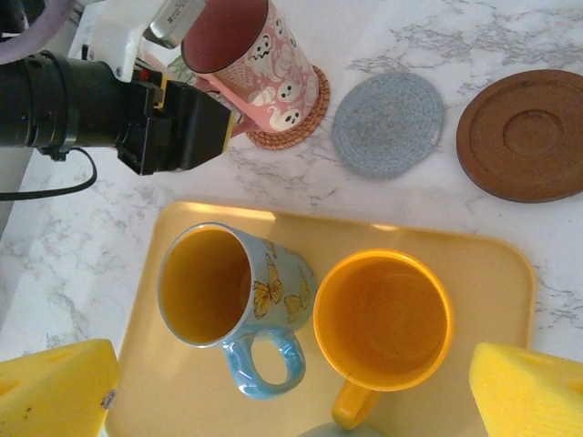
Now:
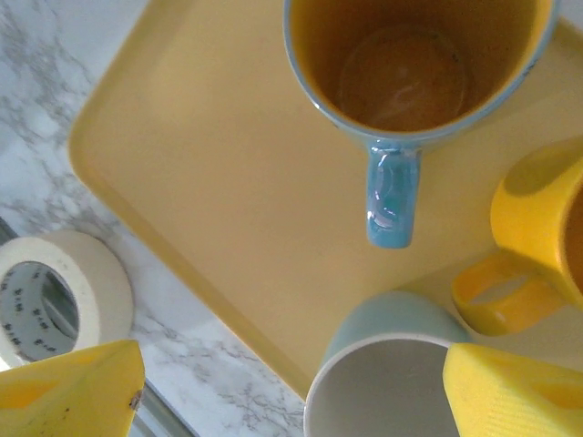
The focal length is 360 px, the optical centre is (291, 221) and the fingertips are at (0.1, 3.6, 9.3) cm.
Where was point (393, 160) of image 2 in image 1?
[235, 347]
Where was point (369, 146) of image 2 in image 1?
[222, 346]
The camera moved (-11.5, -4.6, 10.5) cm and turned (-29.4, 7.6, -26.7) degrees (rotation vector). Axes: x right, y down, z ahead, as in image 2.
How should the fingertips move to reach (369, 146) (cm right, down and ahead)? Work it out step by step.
In image 1: (222, 346)
Lens distortion: small
Corrected for the turn = (222, 346) rotated by (29.4, -7.6, 26.7) degrees = (166, 106)
Disparity in x = 166 - 369 = -203 px
Pixels from centre = 166 - 291 = -125 px
Depth = (focal length × move right - pixels from centre × move ahead) / disparity = (360 × (-11.5) - (-125) × 10.5) / (-203) = (-4140 - (-1312.5)) / (-203) = -2827.5 / (-203) = 13.9 cm
Right of the camera = (x - centre x) × depth / focal length = (369 - 291) × 13.9 / 360 = 3.0 cm
Down from the camera = (y - centre y) × depth / focal length = (146 - 221) × 13.9 / 360 = -2.9 cm
Offset = (right, down, depth) - fingertips = (3.0, -2.9, 13.9) - (0.1, 3.6, 9.3) = (2.9, -6.5, 4.6) cm
Between the fingers? no
